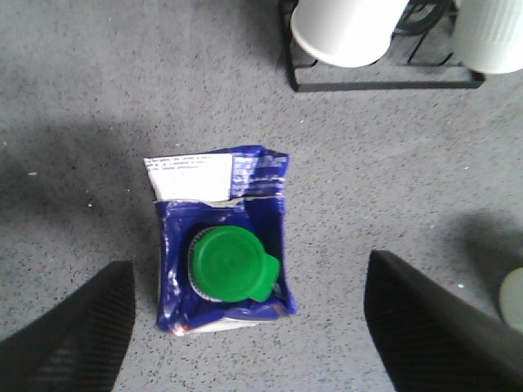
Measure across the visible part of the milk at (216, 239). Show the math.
Actual size ≈ 5.4 cm
Opposite edges: (160, 244), (284, 235)
Size in the image = √((284 − 160)² + (244 − 235)²) = 124 px
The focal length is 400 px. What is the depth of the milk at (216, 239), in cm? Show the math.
Depth = focal length × actual size / size in the image = 400 × 5.4 / 124 = 17.4 cm
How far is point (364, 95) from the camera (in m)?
0.454
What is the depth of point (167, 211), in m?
0.172
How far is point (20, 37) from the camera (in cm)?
42.1
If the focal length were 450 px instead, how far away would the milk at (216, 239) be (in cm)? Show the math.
Depth = focal length × actual size / size in the image = 450 × 5.4 / 124 = 19.6 cm
